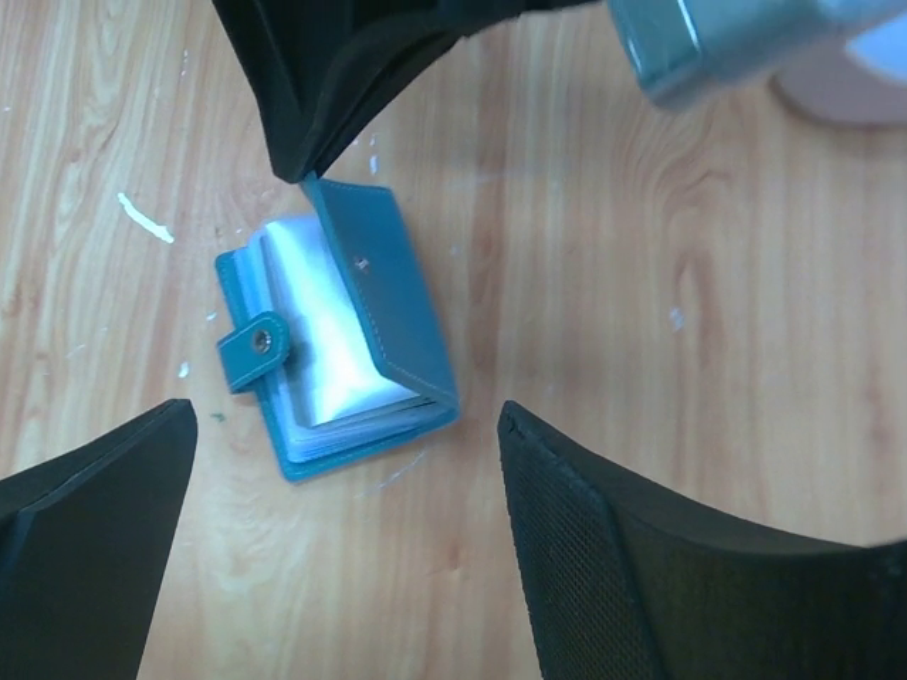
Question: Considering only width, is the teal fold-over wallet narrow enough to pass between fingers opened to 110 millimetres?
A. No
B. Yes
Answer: B

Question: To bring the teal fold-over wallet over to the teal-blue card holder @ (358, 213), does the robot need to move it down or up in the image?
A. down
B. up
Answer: B

